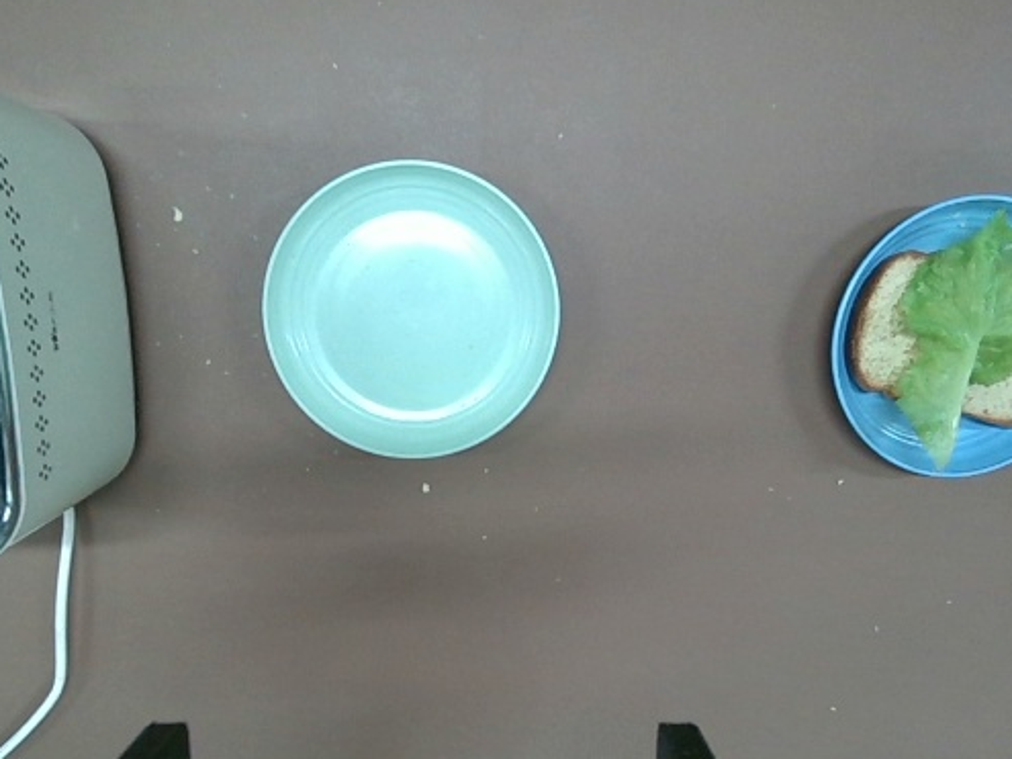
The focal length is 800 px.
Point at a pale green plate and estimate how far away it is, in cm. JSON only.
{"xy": [411, 309], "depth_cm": 54.7}
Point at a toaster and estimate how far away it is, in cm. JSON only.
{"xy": [41, 332], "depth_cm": 41.0}
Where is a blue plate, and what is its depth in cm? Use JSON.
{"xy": [849, 381], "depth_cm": 57.1}
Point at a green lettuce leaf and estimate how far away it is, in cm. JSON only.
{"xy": [982, 309], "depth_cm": 52.7}
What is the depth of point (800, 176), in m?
0.55
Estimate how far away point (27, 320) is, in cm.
39.6
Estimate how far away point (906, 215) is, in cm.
55.9
